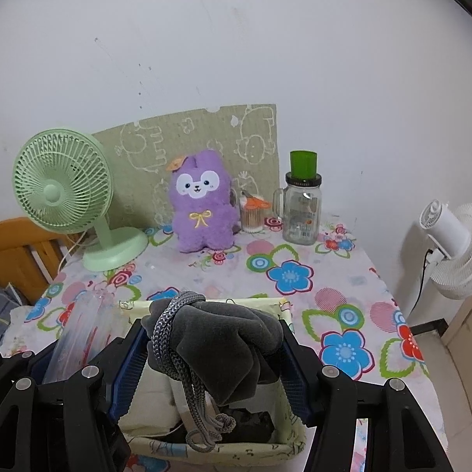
Is the purple plush toy narrow enough to go between the gripper's fingers at their full opening of 8 inches?
Answer: yes
To reach the small container located at x=299, y=206, which way would the purple plush toy need to slide across the image, right or left?
Answer: right
Which horizontal direction in the frame leads the green desk fan to the small container located at x=299, y=206?
Answer: right
